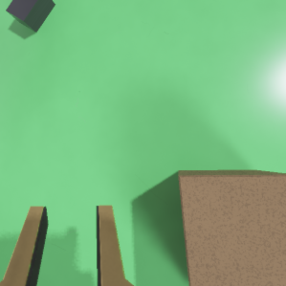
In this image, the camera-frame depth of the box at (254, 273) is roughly 131 mm.
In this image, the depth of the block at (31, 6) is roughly 211 mm.
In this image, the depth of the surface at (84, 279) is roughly 215 mm.
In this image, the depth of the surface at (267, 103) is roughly 205 mm.
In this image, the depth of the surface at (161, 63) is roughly 217 mm.
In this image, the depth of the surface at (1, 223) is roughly 227 mm.
